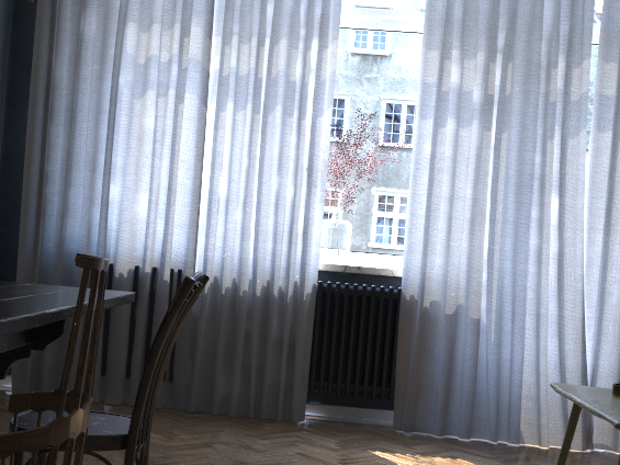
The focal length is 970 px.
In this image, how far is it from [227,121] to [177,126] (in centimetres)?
27

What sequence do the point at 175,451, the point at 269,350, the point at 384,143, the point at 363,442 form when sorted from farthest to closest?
the point at 384,143, the point at 269,350, the point at 363,442, the point at 175,451

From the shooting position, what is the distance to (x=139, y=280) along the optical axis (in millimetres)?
5114

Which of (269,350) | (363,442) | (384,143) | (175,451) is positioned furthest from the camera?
(384,143)

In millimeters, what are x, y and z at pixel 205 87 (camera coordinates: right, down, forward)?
(-544, -757, 5067)

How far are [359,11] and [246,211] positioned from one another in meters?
1.33

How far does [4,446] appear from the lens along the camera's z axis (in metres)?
1.65

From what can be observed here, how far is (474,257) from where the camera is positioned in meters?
5.01

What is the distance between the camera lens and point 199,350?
16.5ft

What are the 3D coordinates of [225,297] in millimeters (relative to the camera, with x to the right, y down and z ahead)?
(-439, 339, 5028)

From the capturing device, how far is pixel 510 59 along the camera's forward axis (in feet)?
16.5

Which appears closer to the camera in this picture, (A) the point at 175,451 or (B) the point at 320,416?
(A) the point at 175,451

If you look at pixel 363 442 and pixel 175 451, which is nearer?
pixel 175 451

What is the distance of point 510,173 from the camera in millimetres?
5057

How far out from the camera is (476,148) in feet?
16.6

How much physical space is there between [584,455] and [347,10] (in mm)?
2667

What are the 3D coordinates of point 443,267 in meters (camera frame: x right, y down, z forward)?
(0.69, 0.18, 5.05)

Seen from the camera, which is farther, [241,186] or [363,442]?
[241,186]

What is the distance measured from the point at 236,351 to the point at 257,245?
1.85 feet

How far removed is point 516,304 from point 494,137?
859 mm

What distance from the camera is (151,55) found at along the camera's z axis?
16.9ft

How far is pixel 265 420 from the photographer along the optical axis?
5.01 metres

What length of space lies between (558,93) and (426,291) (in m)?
1.21
